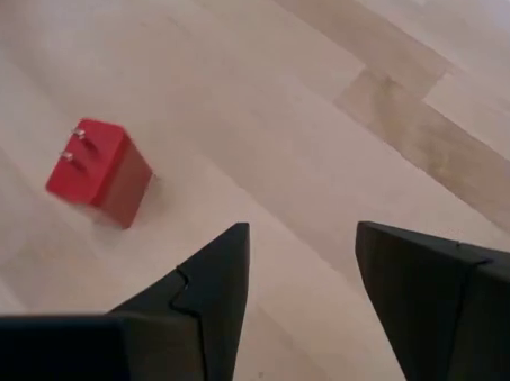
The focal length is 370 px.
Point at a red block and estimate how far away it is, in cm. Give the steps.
Pixel: (100, 174)
Edge pixels: (88, 205), (123, 129)
Size in pixels = √((123 − 88)² + (205 − 129)²) = 84 px
Real size ≈ 4.4 cm
Distance = focal length × real size / size in pixels = 370 × 4.4 / 84 = 19.4 cm
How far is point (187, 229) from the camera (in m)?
0.234
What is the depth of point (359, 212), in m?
0.239
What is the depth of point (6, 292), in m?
0.218
